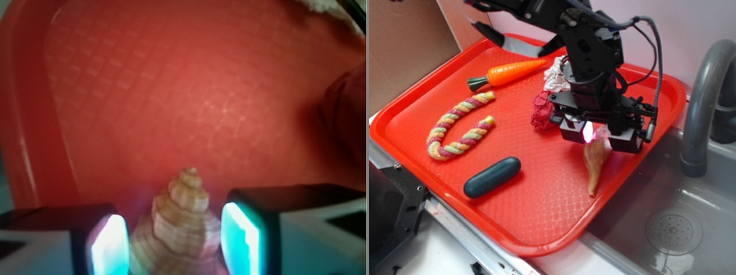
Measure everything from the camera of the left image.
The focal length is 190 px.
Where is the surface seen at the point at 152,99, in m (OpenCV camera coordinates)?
(-0.011, -0.020, 0.092)

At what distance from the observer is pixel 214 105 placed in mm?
94

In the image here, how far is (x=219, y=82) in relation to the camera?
9.5cm

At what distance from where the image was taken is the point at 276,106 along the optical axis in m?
0.10

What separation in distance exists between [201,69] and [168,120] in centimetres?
3.1

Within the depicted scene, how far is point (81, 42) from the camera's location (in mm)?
93

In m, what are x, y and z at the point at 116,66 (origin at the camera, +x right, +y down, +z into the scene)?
(-0.029, -0.037, 0.093)

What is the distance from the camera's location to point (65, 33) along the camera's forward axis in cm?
9.2

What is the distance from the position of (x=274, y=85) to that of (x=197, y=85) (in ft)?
0.13

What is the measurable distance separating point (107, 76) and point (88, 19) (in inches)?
1.33

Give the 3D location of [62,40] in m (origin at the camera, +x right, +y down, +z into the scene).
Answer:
(-0.058, -0.051, 0.092)

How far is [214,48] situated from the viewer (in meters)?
0.10

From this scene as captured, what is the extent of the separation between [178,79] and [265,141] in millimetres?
53

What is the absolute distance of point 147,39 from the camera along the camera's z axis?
0.311 ft

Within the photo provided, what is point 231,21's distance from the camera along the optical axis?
0.322 ft

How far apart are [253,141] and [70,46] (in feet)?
0.34

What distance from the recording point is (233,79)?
0.10 metres
